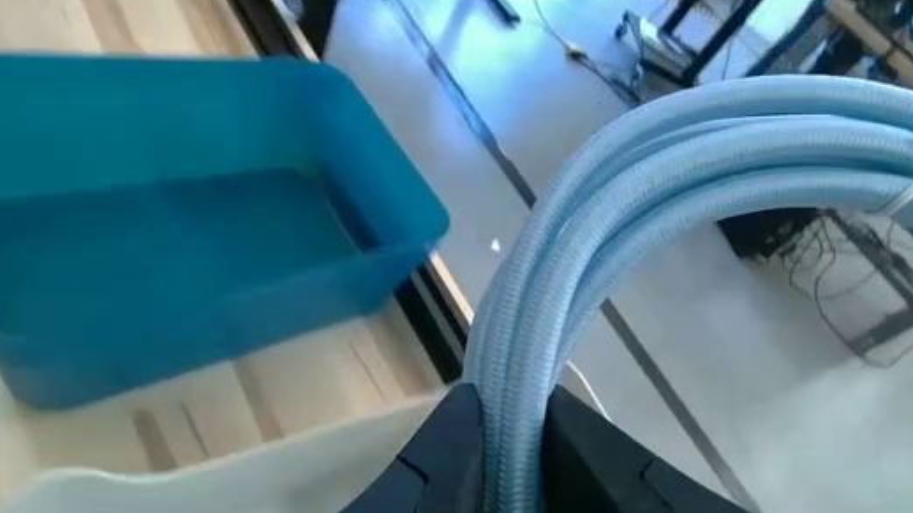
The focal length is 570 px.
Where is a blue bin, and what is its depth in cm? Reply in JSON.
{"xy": [185, 210], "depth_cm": 28.8}
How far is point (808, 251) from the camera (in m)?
2.582
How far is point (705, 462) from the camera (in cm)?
161.2
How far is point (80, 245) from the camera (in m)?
0.254
